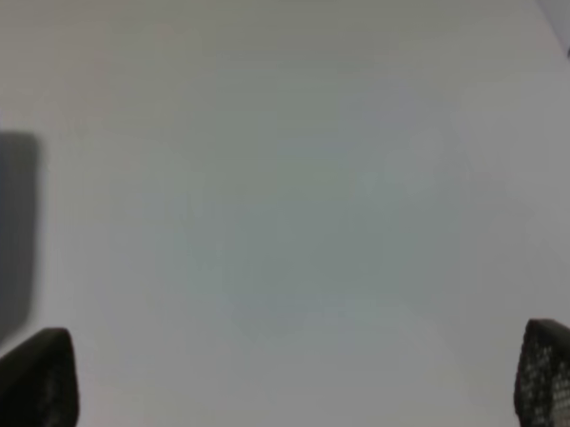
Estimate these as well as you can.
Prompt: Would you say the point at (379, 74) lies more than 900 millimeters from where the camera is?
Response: no

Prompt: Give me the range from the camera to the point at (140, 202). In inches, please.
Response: 17.3 inches

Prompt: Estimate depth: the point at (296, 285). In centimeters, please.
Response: 39.9 centimeters

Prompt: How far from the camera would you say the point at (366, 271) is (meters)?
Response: 0.405 meters

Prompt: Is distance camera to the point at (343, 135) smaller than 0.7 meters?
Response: yes

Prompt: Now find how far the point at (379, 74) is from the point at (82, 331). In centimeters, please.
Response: 32.1 centimeters

